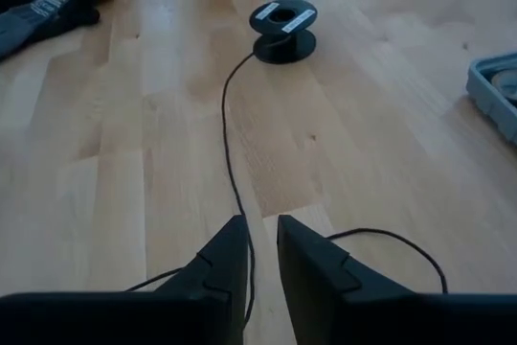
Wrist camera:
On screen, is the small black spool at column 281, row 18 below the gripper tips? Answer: No.
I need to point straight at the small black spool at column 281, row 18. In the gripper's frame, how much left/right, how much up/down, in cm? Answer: You'd move 3.8 cm right and 9.3 cm up.
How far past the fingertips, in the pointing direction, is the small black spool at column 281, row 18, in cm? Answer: Still 25.6 cm.
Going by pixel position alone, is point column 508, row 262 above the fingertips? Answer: No.
